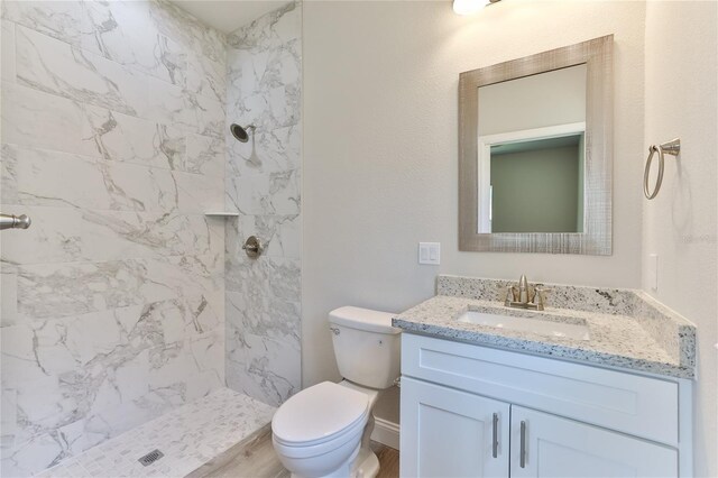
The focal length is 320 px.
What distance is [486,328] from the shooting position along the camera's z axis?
3.57 feet

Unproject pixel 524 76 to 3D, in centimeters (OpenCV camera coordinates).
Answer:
(73, -71, 142)

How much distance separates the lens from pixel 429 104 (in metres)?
1.62

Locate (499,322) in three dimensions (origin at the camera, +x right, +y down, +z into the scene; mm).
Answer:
(583, 346, 1339)

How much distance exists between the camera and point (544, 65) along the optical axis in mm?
1375

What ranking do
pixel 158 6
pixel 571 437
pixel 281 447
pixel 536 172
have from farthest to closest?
1. pixel 158 6
2. pixel 536 172
3. pixel 281 447
4. pixel 571 437

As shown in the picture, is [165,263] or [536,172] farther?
[165,263]

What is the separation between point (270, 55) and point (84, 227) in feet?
4.99

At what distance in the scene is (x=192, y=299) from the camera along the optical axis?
87.7 inches

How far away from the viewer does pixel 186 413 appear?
6.84ft

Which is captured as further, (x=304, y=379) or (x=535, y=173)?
(x=304, y=379)

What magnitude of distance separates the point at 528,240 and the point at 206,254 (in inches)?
80.6

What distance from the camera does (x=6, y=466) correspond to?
1.45 metres

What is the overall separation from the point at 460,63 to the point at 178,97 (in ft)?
5.82

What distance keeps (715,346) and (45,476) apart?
2577 mm

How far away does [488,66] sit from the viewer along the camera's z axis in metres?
1.48

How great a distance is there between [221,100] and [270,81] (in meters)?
0.48

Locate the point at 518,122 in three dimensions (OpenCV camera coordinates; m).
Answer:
(0.72, -0.52, 1.45)

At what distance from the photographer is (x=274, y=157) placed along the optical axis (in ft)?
7.06

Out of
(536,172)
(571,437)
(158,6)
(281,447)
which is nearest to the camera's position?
(571,437)

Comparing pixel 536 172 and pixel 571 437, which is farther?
pixel 536 172

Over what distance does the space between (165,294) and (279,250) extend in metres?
0.78

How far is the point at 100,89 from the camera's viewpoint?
5.81 ft
